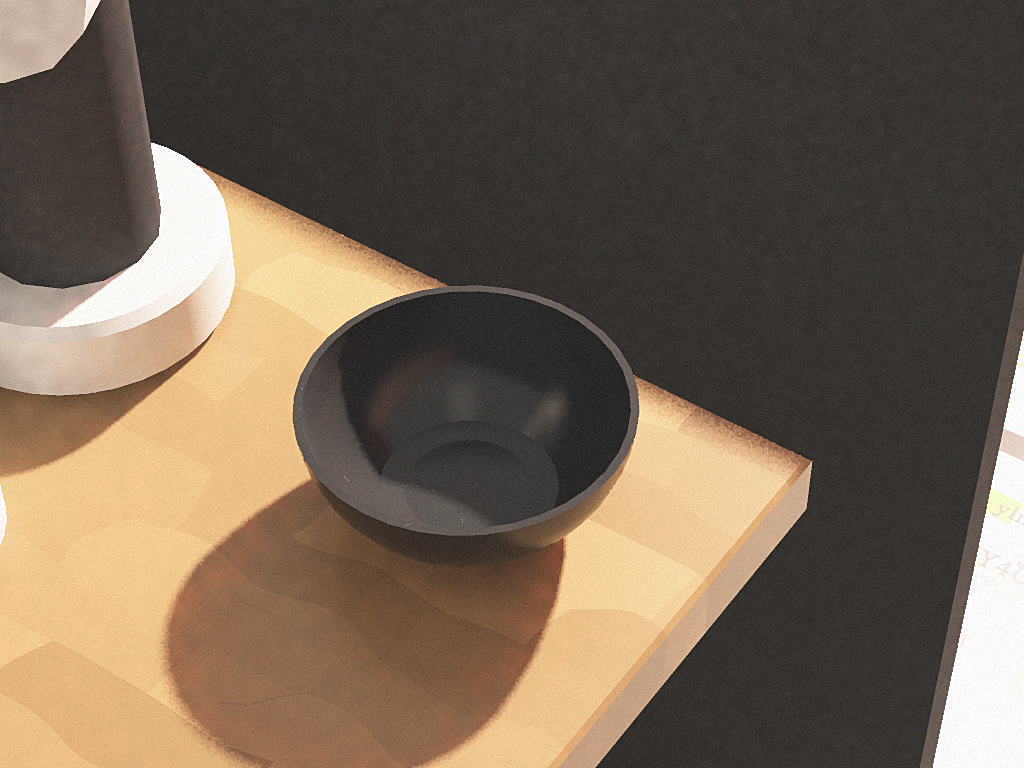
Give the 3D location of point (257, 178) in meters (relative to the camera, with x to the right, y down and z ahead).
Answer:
(-0.133, -0.108, 1.200)

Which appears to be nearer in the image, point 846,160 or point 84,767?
point 84,767

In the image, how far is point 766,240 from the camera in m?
0.998

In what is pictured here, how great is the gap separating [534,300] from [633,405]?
0.204 ft

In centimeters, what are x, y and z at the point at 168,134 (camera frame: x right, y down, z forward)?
(-18.3, -13.3, 122.4)

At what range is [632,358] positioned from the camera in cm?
110.4

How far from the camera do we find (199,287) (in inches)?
33.38

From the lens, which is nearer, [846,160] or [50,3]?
[50,3]

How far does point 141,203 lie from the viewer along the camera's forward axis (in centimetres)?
84.0

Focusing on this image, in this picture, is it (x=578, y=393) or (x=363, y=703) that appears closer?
(x=363, y=703)

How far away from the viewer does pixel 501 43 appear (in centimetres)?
102.3

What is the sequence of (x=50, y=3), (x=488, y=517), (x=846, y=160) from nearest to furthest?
(x=50, y=3), (x=488, y=517), (x=846, y=160)

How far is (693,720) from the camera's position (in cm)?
126.6

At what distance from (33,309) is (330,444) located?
0.409 feet

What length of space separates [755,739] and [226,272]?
1.639 ft

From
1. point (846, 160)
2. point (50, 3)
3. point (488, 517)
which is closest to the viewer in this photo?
point (50, 3)

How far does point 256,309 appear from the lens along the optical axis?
2.898ft

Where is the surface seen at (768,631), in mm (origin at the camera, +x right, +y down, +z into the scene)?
(131, 127, 1173)

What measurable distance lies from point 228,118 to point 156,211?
0.334 m

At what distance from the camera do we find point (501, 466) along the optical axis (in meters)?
0.819

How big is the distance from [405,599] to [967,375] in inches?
12.21

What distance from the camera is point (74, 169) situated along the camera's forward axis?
80.5cm

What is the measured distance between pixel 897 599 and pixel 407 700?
40.6 cm
